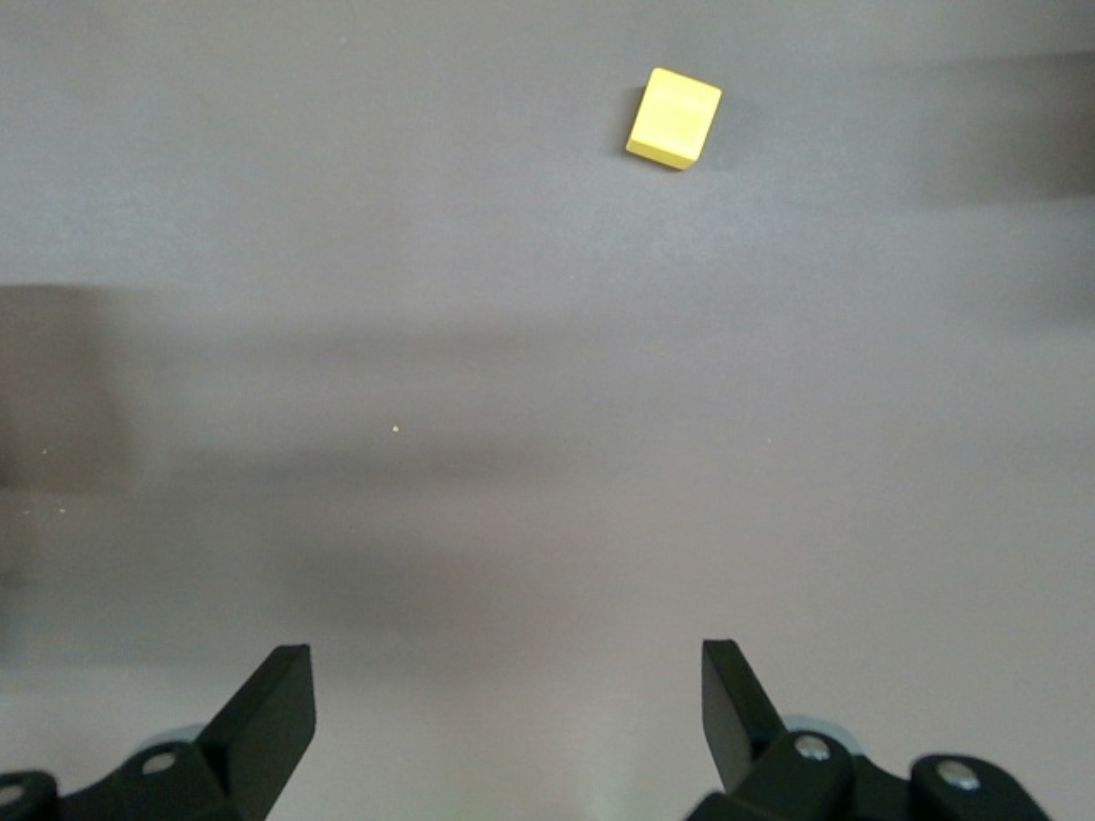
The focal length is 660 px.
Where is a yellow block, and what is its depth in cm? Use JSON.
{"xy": [671, 120], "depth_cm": 44.4}
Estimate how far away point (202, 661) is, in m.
0.609
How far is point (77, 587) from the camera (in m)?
0.596
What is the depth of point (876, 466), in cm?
54.1
